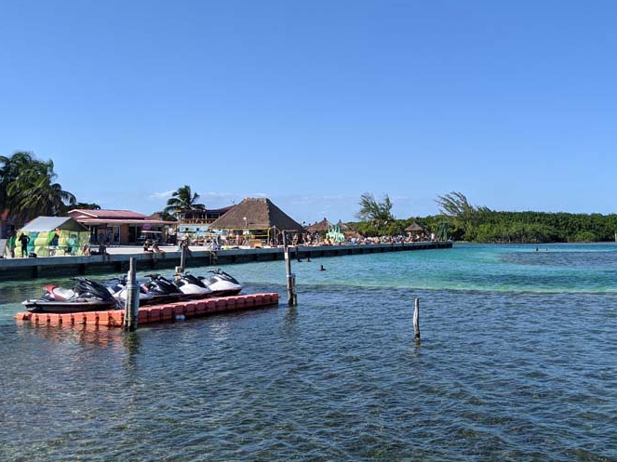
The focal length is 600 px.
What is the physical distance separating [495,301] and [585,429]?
21.6 meters

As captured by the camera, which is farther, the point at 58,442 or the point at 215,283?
the point at 215,283

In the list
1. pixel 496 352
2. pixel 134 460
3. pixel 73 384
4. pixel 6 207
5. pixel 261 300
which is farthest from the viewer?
pixel 6 207

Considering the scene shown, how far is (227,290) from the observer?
31.3 metres

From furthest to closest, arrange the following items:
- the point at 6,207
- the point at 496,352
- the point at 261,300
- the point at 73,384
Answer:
the point at 6,207
the point at 261,300
the point at 496,352
the point at 73,384

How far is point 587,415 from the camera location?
11424mm

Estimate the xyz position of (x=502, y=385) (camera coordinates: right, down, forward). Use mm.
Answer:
(4586, 3648, 13907)

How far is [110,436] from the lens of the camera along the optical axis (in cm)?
1102

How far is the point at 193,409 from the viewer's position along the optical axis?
41.4 feet

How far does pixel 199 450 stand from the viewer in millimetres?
10251

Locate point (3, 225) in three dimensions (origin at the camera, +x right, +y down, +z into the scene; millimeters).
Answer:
(-34194, -681, 72526)

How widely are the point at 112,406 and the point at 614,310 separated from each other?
77.5 ft

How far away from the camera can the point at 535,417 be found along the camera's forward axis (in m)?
11.4

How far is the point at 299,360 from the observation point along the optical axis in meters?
17.3

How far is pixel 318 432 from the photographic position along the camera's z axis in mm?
10976

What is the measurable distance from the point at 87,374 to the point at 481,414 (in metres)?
9.91

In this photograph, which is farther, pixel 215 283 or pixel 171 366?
pixel 215 283

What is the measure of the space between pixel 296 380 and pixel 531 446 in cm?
639

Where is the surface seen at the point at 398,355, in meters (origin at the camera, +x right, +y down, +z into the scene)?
(2.70, 3.71, 17.84)

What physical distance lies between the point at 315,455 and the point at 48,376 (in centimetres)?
874

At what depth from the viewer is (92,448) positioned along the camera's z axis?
34.2 feet

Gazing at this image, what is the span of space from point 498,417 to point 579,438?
1650mm

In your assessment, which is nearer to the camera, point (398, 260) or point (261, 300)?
point (261, 300)
